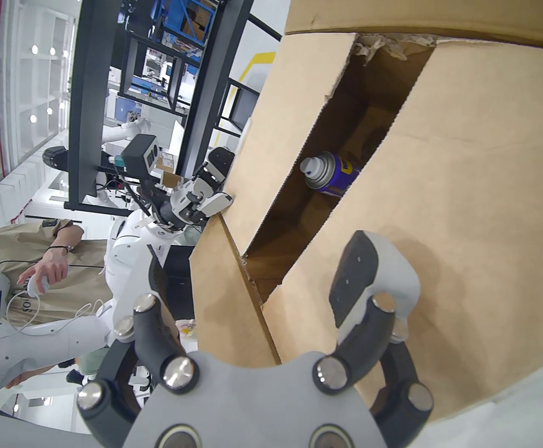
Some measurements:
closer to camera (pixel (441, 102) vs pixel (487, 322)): pixel (487, 322)
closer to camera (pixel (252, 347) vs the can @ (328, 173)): pixel (252, 347)
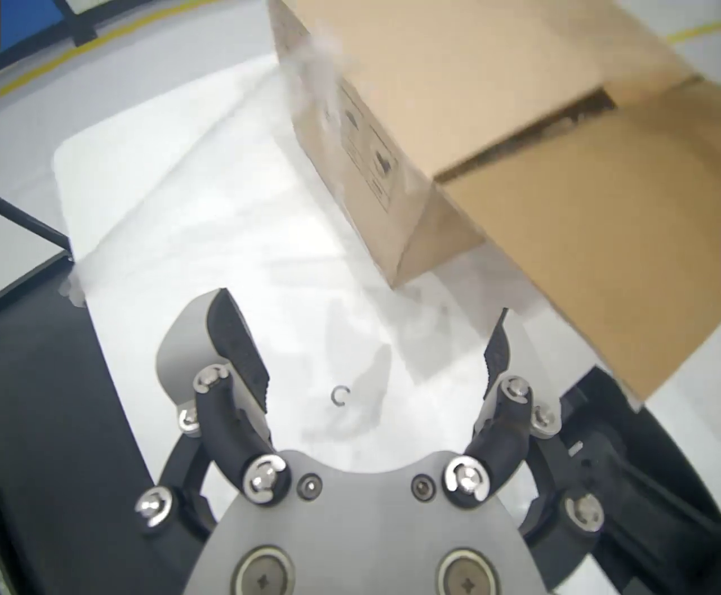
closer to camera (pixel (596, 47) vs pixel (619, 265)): pixel (619, 265)
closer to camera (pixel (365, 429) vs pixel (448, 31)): pixel (448, 31)
